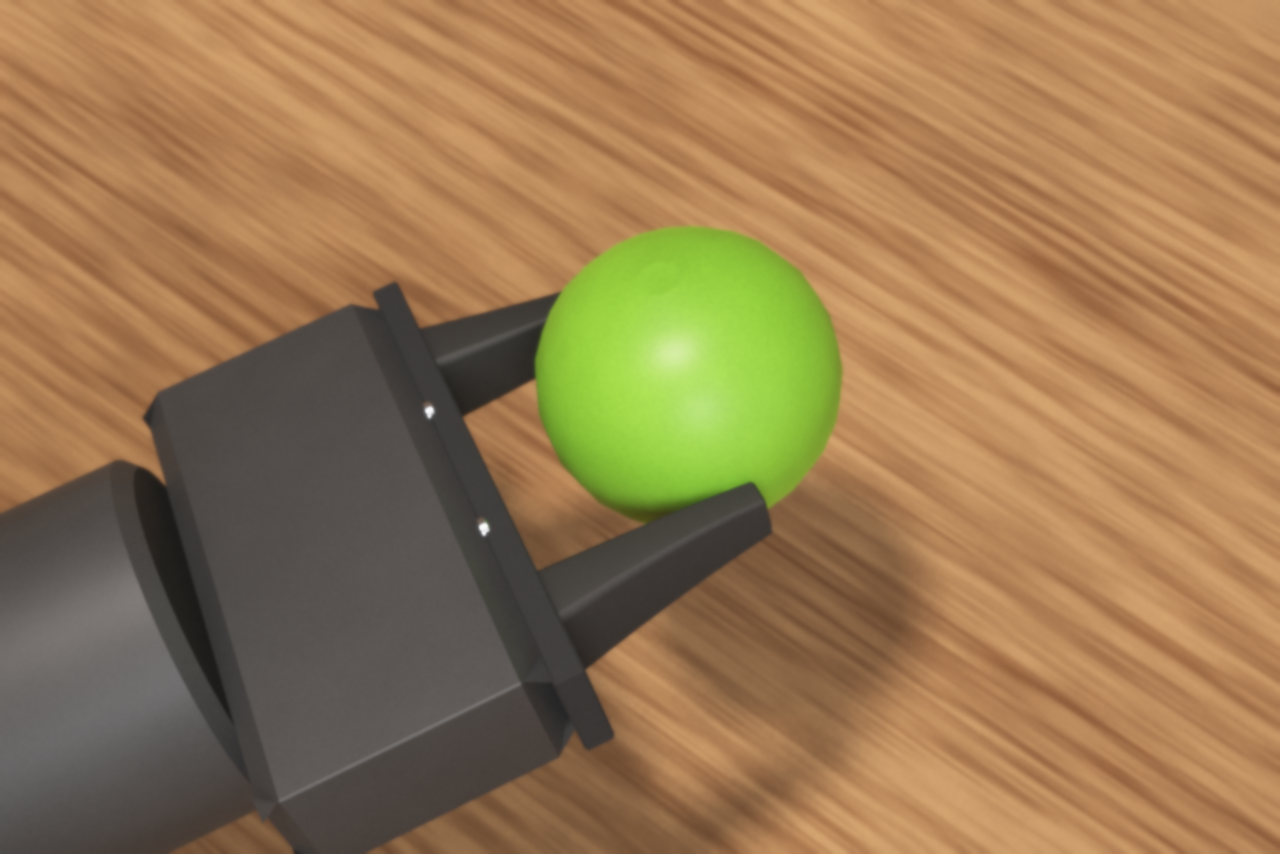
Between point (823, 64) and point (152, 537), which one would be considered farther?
point (823, 64)

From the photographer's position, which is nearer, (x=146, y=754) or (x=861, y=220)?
(x=146, y=754)

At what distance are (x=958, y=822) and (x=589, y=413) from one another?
0.169m

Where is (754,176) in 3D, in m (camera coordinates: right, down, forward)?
(0.032, -0.070, 0.471)

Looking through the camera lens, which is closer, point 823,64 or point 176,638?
point 176,638

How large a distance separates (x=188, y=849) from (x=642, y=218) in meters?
0.206

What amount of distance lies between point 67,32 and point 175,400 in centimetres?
20.7

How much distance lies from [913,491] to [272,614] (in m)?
0.194

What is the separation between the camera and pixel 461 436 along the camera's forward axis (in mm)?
325

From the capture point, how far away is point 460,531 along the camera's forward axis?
12.15 inches

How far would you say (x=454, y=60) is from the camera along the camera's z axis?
490 millimetres

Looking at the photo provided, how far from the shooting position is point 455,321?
350mm

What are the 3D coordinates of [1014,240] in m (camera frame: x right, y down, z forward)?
(0.103, -0.051, 0.459)

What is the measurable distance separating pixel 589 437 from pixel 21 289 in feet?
0.788

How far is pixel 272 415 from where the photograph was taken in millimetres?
338

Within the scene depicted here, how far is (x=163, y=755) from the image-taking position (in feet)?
0.952

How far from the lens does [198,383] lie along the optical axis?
1.146 ft

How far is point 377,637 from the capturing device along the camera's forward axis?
0.969ft

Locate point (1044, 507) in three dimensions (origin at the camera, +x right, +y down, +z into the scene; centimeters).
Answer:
(10.5, 2.1, 43.5)

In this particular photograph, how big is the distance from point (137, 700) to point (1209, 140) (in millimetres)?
327

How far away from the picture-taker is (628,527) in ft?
1.451
